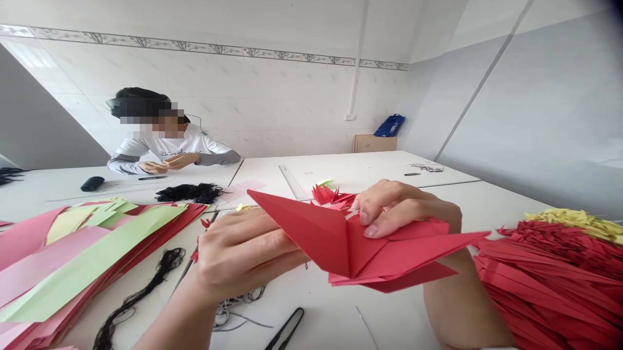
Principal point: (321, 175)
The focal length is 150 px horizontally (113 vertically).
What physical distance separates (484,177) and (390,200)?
1755 millimetres

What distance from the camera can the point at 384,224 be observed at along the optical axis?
11.0cm

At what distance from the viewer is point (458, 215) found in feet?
0.409

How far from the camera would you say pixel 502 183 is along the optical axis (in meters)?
1.168

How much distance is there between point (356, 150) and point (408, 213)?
2259mm

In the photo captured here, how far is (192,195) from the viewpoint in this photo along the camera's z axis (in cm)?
56.3

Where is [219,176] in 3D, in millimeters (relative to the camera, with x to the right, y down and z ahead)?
(-513, 10, 776)

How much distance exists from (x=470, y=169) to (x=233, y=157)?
6.253 ft

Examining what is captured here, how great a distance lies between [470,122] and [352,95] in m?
1.209

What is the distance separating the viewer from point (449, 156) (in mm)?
1480

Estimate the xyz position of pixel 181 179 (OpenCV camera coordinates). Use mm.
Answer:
(-678, 29, 744)

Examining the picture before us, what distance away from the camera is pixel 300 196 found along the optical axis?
0.609 m

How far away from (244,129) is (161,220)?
1.768 metres

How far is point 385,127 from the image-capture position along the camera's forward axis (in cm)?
211.7

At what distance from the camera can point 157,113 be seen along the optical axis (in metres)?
0.699

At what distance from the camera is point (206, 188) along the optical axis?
23.85 inches

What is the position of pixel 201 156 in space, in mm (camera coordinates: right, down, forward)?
(-593, -123, 761)
